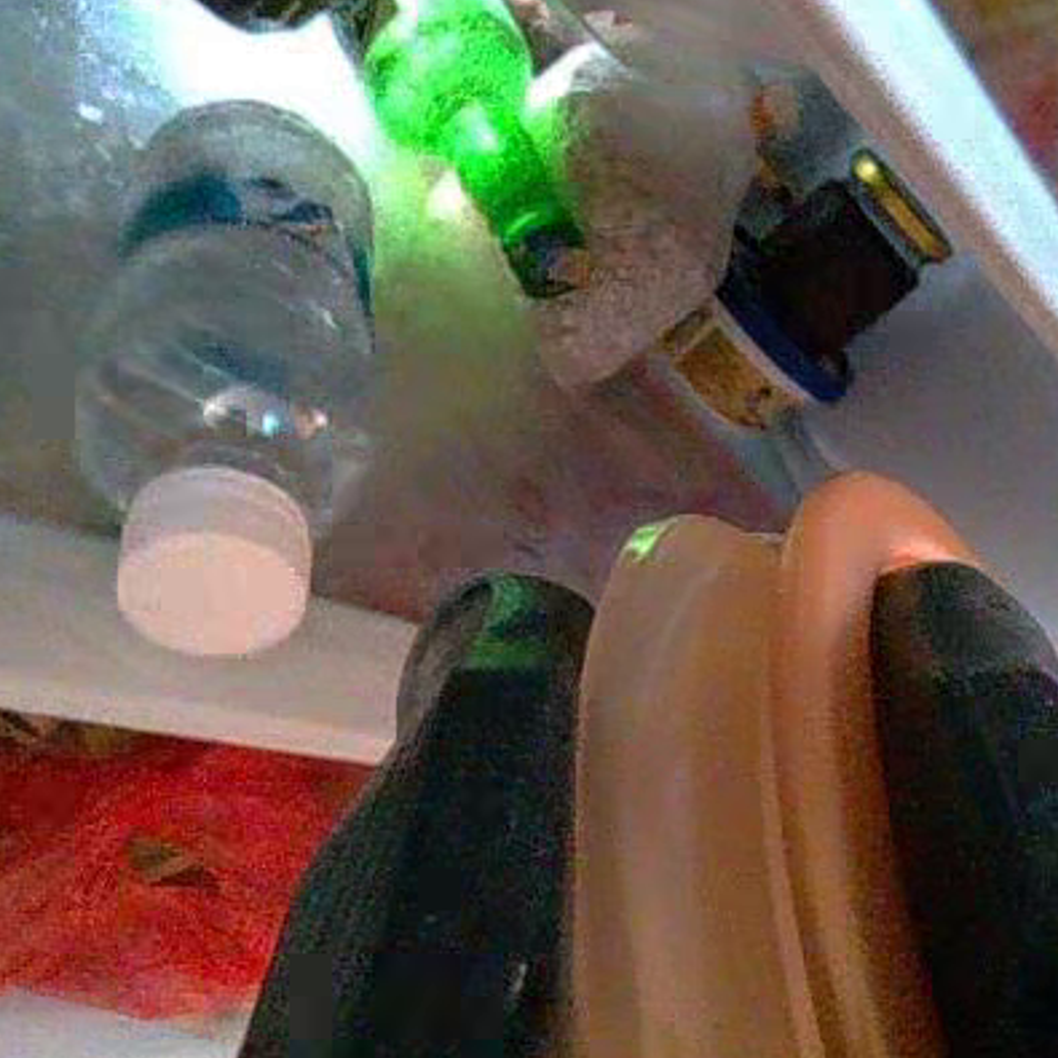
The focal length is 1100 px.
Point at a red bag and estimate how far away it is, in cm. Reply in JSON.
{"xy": [129, 882], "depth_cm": 32.7}
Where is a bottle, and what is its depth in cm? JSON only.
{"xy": [223, 435], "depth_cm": 18.5}
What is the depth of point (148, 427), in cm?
18.7
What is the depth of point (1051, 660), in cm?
8.3
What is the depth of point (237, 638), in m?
0.181
